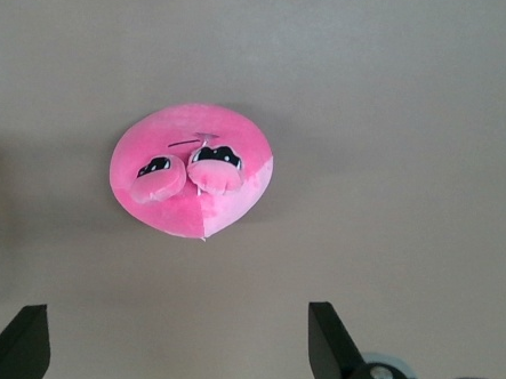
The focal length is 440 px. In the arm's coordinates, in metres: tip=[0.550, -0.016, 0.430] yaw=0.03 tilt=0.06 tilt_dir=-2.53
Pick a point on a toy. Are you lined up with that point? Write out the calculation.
Toy: pixel (191, 167)
Spot straight below the gripper: (207, 172)
Gap right in the picture ~ -0.016 m
Gap up in the picture ~ 0.003 m
Picture right, in the arm's axes = (cos(yaw), sin(yaw)) = (cos(0.03), sin(0.03)) = (1.000, 0.030)
Picture up, in the arm's axes = (-sin(yaw), cos(yaw)) = (-0.030, 1.000)
Move = gap right * picture right + gap up * picture up = -0.016 * (1.000, 0.030) + 0.003 * (-0.030, 1.000) = (-0.016, 0.003) m
Goal = tip + move = (0.550, -0.016) + (-0.016, 0.003) = (0.534, -0.013) m
Length of the move = sqrt((-0.016)**2 + 0.003**2) = 0.016 m
Lined up (within 0.02 m)? 0.016 < 0.02, so yes
